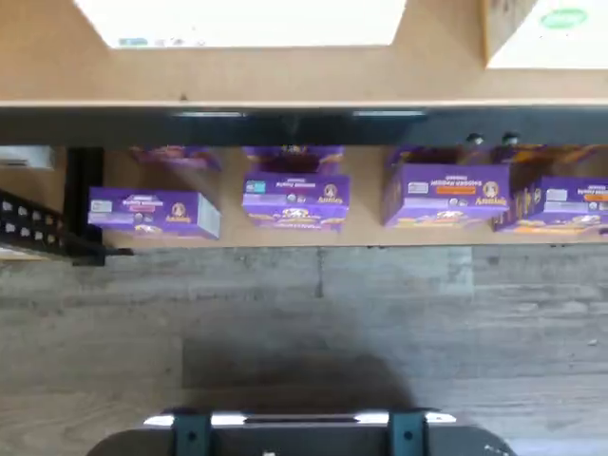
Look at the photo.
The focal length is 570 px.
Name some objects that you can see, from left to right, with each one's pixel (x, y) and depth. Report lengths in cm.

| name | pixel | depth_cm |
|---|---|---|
| white box | [122, 24] | 26.8 |
| purple box | [137, 212] | 75.1 |
| purple box | [197, 157] | 88.4 |
| purple box | [270, 199] | 75.4 |
| purple box | [285, 159] | 85.1 |
| purple box | [415, 195] | 75.1 |
| purple box | [549, 204] | 75.6 |
| white box | [573, 34] | 25.3 |

